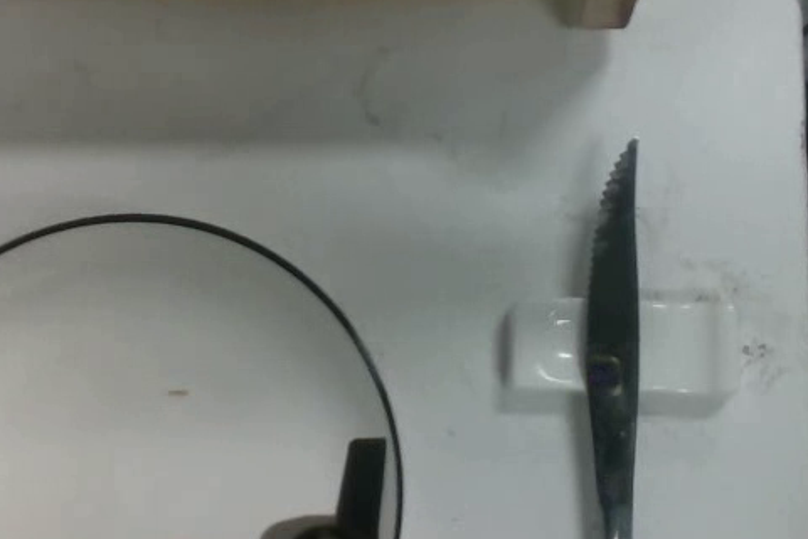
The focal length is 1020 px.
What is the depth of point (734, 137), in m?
0.34
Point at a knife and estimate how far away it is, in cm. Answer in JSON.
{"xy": [610, 388], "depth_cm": 30.8}
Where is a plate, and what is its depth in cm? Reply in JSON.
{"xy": [101, 438], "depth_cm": 33.0}
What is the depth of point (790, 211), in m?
0.34
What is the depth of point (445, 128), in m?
0.35
